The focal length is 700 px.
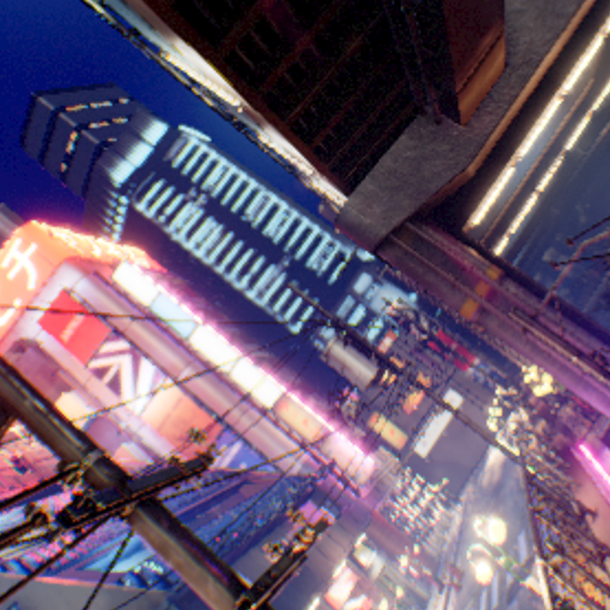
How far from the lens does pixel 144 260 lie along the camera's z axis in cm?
5937

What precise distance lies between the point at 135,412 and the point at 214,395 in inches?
196

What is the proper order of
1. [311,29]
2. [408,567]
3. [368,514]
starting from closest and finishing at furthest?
[311,29], [368,514], [408,567]

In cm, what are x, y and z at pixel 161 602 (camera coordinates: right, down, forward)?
(-360, 746, 2136)

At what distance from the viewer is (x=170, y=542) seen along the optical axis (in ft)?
15.5

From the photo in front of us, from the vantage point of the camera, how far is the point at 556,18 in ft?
58.6

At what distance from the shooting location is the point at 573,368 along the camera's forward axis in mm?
17789

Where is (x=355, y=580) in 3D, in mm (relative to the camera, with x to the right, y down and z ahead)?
(2387, 11066, 32853)

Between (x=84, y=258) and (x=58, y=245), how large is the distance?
1909 millimetres

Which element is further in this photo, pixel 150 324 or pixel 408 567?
pixel 150 324

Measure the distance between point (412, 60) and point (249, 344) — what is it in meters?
43.2

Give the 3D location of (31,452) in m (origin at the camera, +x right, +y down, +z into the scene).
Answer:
(-13.16, 6.60, 38.86)

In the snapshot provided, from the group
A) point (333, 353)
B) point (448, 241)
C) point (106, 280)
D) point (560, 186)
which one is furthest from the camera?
point (560, 186)

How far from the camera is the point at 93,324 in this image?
1791 inches

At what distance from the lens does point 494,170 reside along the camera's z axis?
1958cm

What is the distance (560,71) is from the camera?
19.2 meters

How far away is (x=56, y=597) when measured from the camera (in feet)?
73.2

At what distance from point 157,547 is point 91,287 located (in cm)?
4392

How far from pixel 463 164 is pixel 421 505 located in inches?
1411

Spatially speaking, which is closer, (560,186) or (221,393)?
(221,393)

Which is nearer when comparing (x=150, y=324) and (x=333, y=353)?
(x=333, y=353)

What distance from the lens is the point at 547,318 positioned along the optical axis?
59.0 feet

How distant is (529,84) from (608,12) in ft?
12.2
